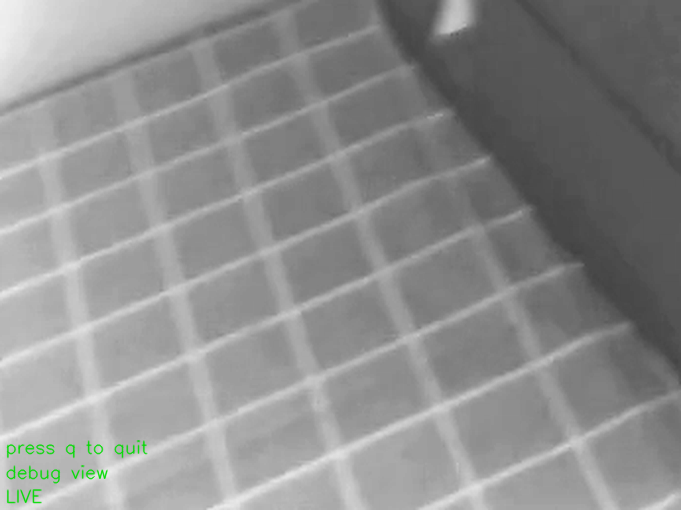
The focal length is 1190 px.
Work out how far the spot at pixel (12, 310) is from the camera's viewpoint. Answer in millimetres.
618
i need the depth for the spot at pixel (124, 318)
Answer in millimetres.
598
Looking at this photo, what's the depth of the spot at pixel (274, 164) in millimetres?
633
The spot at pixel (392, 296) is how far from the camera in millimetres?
567
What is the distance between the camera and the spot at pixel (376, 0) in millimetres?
673
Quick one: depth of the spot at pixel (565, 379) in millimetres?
521
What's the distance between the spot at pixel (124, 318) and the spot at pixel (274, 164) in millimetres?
111
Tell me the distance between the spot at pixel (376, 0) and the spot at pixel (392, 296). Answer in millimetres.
195
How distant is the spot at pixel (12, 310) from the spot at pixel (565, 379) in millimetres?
281
